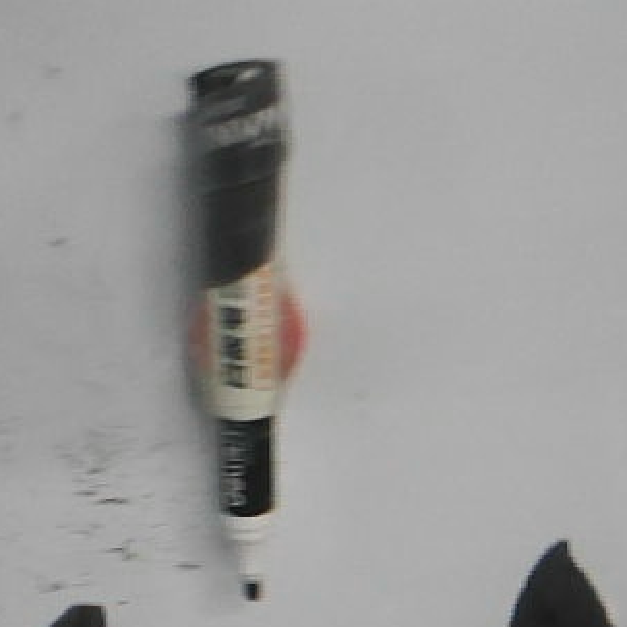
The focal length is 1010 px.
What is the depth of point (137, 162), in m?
0.249
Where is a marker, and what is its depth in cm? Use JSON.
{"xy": [241, 145], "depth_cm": 22.1}
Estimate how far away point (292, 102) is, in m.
0.245
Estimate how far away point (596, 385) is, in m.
0.285
